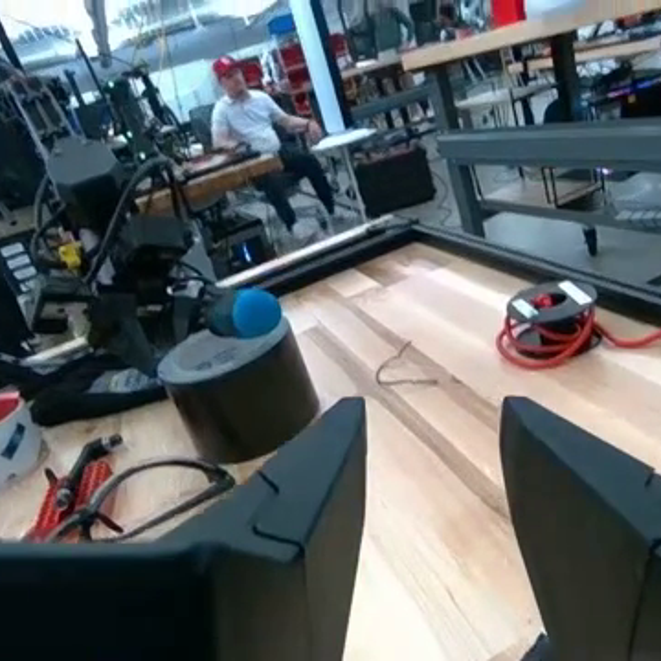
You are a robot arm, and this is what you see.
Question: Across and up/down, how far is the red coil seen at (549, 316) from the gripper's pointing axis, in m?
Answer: right by 0.115 m, down by 0.090 m

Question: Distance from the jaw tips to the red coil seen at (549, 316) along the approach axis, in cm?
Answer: 31.1 cm

